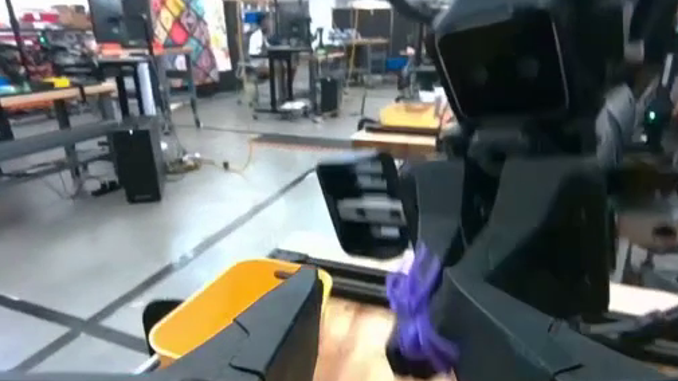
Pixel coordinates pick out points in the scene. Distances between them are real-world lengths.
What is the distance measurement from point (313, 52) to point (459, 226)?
5702mm

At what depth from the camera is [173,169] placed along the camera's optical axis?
4.008 metres

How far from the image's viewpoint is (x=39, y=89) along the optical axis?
10.066 feet

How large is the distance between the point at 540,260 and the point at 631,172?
44 millimetres

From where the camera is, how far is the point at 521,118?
0.173 metres

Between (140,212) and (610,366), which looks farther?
(140,212)

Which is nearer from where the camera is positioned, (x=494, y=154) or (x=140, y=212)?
(x=494, y=154)

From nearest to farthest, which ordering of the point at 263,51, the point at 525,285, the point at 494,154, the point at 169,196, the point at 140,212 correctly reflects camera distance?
1. the point at 525,285
2. the point at 494,154
3. the point at 140,212
4. the point at 169,196
5. the point at 263,51

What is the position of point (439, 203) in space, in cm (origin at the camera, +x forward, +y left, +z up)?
(15.6, -3.6, -0.5)

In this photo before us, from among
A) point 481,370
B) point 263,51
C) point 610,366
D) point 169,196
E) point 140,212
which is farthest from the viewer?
point 263,51

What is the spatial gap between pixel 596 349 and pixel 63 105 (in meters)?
4.193

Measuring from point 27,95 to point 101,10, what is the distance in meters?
1.202

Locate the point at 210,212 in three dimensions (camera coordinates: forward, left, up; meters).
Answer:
(3.108, 0.917, -0.161)

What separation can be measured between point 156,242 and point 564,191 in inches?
111.84

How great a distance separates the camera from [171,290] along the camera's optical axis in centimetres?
217.7

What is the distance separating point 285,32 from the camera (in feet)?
18.295

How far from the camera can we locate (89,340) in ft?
5.949

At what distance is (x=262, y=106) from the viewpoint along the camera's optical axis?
605.8 centimetres

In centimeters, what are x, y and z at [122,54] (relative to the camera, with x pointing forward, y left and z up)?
(398.9, 194.5, 122.3)

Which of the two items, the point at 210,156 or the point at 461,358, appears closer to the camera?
the point at 461,358

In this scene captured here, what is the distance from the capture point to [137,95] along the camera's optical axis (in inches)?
160.05

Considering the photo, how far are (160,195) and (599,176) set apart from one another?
3.541 m

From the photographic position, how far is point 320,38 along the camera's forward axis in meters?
5.528
